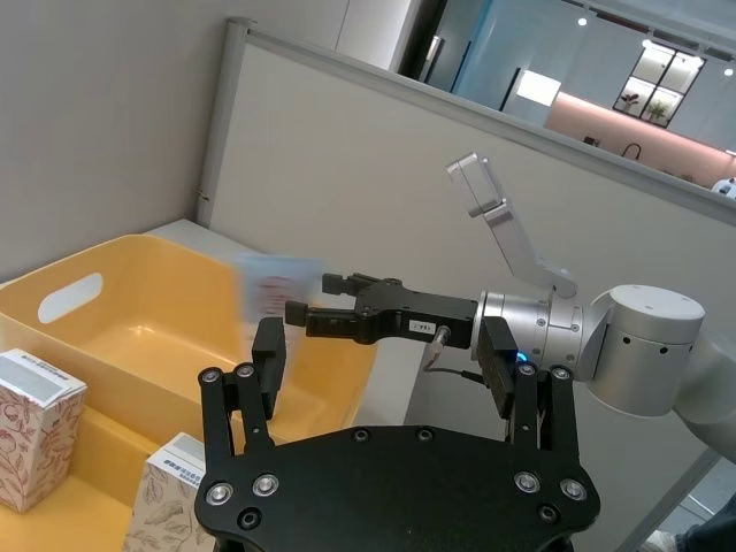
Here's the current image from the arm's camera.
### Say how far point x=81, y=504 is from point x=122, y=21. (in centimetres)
Close to 48.5 centimetres.

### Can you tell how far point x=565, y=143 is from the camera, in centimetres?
Looks like 59.6 centimetres.

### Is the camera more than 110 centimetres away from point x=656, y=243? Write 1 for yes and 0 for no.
0

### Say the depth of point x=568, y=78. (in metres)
3.167 metres from the camera.

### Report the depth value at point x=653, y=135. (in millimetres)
3039 millimetres.

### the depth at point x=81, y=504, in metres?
Depth: 0.346 metres.

